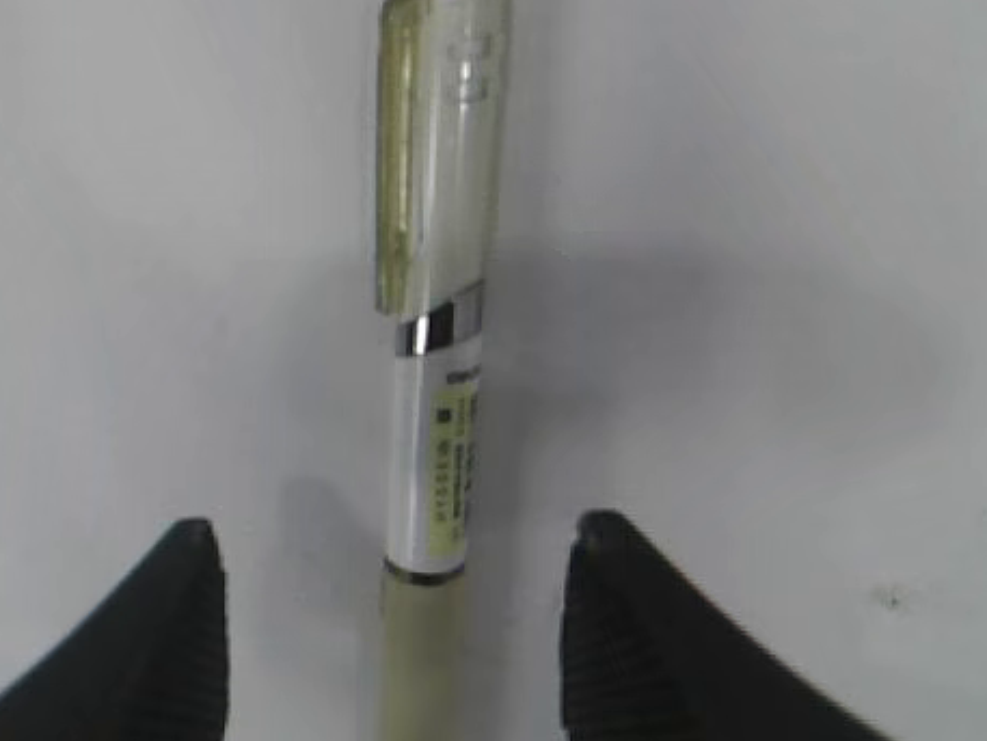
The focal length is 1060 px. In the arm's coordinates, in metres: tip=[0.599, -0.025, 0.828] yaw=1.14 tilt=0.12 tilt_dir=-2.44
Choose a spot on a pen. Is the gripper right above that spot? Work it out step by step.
Pen: pixel (445, 18)
Spot straight below the gripper: (405, 443)
Offset right in the image: about 0.004 m
Offset up in the image: about 0.055 m
Image right, in the arm's axes = (cos(yaw), sin(yaw)) = (cos(1.14), sin(1.14)) = (0.418, 0.909)
Image up, in the arm's axes = (-sin(yaw), cos(yaw)) = (-0.909, 0.418)
Move = offset right * image right + offset up * image up = 0.004 * (0.418, 0.909) + 0.055 * (-0.909, 0.418) = (-0.048, 0.027) m
Goal = tip + move = (0.599, -0.025) + (-0.048, 0.027) = (0.551, 0.002) m
Length of the move = sqrt((-0.048)^2 + 0.027^2) = 0.055 m
Lined up (within 0.02 m)? 0.055 >= 0.02, so no
